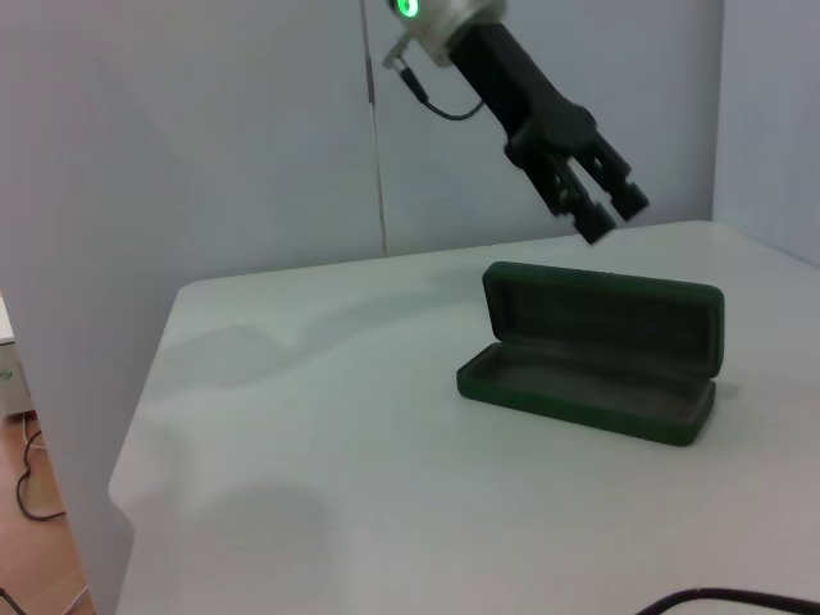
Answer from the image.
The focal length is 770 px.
What is the longest measurement of the case lid near (624, 320)? Tell me briefly.
Answer: 16.7 cm end to end.
Depth reading at the case lid near (624, 320)? Tell me briefly.
Answer: 52.8 cm, roughly.
